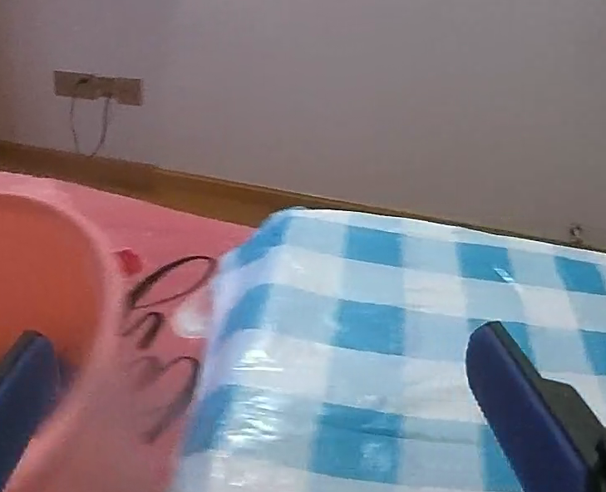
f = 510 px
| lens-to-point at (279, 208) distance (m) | 1.66 |
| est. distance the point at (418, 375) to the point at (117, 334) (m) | 0.24 |
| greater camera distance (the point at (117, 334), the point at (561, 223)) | point at (561, 223) |
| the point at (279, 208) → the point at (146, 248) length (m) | 1.05 |
